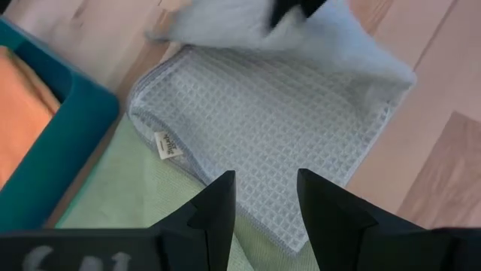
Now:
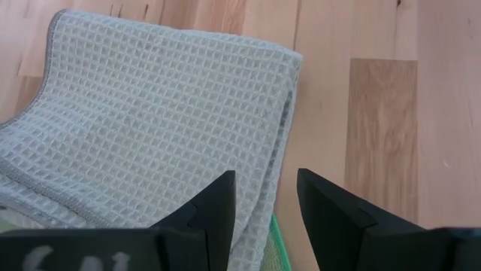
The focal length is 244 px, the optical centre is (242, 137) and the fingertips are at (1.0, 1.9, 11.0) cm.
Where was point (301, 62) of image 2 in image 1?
[411, 87]
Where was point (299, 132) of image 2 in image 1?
[376, 156]
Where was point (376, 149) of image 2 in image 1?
[438, 195]
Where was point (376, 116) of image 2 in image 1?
[452, 169]
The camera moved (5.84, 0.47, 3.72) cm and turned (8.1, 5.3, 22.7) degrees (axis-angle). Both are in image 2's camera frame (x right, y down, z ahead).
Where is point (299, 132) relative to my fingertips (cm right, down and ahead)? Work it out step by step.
Match in image 1: (376, 156)
Lens distortion: small
Corrected for the turn = (376, 156) rotated by (-8.1, -5.3, -22.7) degrees = (353, 141)
Disparity in x = 353 − 299 = 54 px
Pixels from centre = 353 − 242 = 111 px
Depth = (focal length × move right − pixels from centre × move ahead) ÷ disparity = (244 × 5.84 − 111 × 3.72) ÷ 54 = (1424.96 − 412.92) ÷ 54 = 1012.04 ÷ 54 = 18.7 cm
Right of the camera = (x − centre x) × depth ÷ focal length = (299 − 242) × 18.7 ÷ 244 = 4.4 cm
Down from the camera = (y − centre y) × depth ÷ focal length = (132 − 137) × 18.7 ÷ 244 = -0.4 cm
From the fingertips = (right, down, depth) − fingertips = (4.4, -0.4, 18.7) − (1.0, 1.9, 11.0) = (3.4, -2.3, 7.7) cm
Between the fingers? no
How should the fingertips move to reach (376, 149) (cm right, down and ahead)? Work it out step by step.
Match in image 1: (438, 195)
Lens distortion: small
Corrected for the turn = (438, 195) rotated by (-8.1, -5.3, -22.7) degrees = (420, 153)
Disparity in x = 420 − 376 = 44 px
Pixels from centre = 420 − 242 = 178 px
Depth = (focal length × move right − pixels from centre × move ahead) ÷ disparity = (244 × 5.84 − 178 × 3.72) ÷ 44 = (1424.96 − 662.16) ÷ 44 = 762.8 ÷ 44 = 17.3 cm
Right of the camera = (x − centre x) × depth ÷ focal length = (376 − 242) × 17.3 ÷ 244 = 9.5 cm
Down from the camera = (y − centre y) × depth ÷ focal length = (149 − 137) × 17.3 ÷ 244 = 0.9 cm
From the fingertips = (right, down, depth) − fingertips = (9.5, 0.9, 17.3) − (1.0, 1.9, 11.0) = (8.5, -1.0, 6.3) cm
Between the fingers? no
